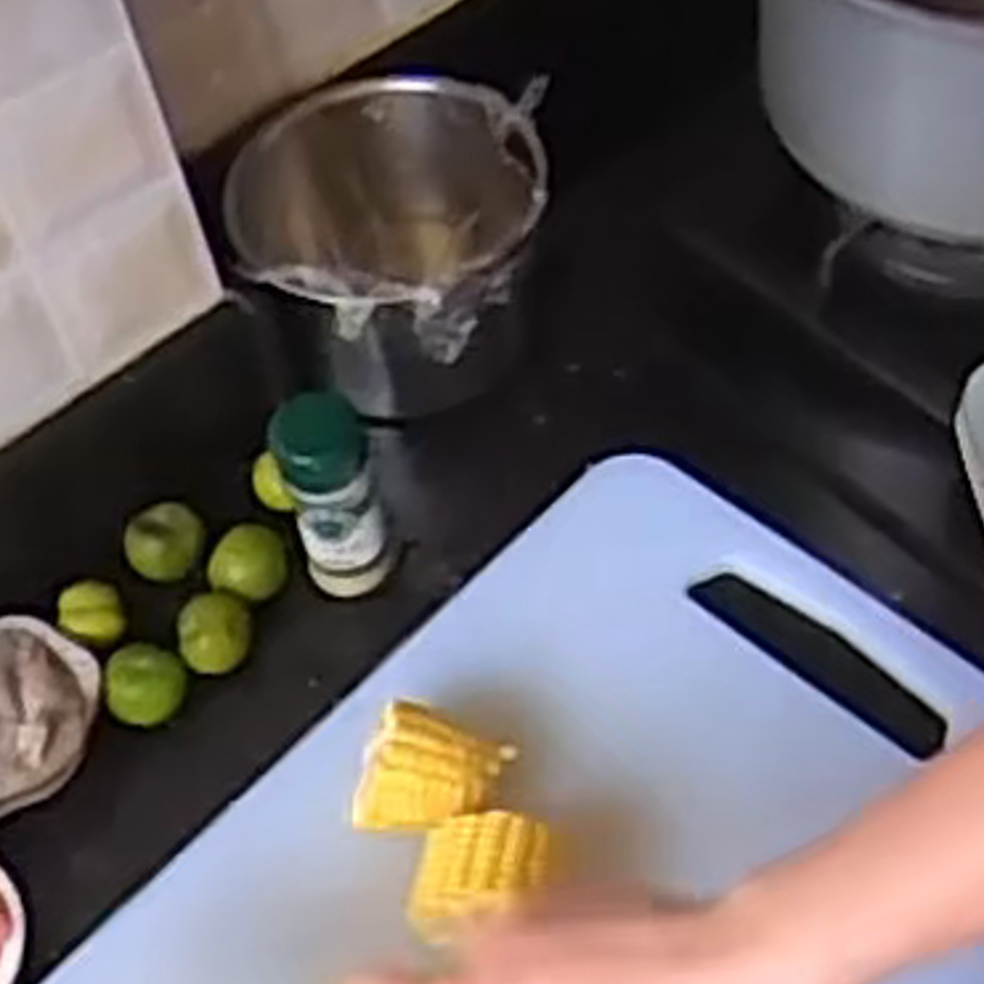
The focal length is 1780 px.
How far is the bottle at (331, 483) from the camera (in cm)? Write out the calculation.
Opposite edges: (300, 393), (365, 596)
Physical span: about 9.8 cm
Apparent span = sqrt((365 - 300)^2 + (596 - 393)^2) = 213 px
Distance from the camera = focal length * physical span / apparent span = 1780 * 9.8 / 213 = 81.9 cm
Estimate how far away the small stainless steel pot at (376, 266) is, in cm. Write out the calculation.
Opposite edges: (387, 74), (385, 425)
Physical span: about 18.1 cm
Apparent span = sqrt((387 - 385)^2 + (425 - 74)^2) = 351 px
Distance from the camera = focal length * physical span / apparent span = 1780 * 18.1 / 351 = 91.8 cm
